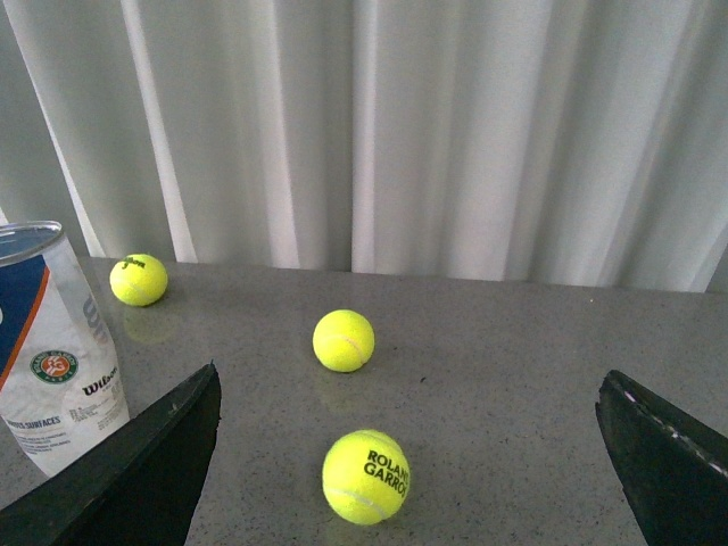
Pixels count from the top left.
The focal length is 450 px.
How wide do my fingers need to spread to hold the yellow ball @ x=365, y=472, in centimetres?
Probably around 6.6 cm.
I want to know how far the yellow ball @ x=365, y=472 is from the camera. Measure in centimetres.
Maybe 32.8 cm.
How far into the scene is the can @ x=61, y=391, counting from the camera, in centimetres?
I'd say 30.1 cm.
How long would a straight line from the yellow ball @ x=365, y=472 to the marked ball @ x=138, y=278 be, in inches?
Straight line: 16.1 in.
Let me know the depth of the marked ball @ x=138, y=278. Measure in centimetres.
The marked ball @ x=138, y=278 sits about 57.7 cm away.
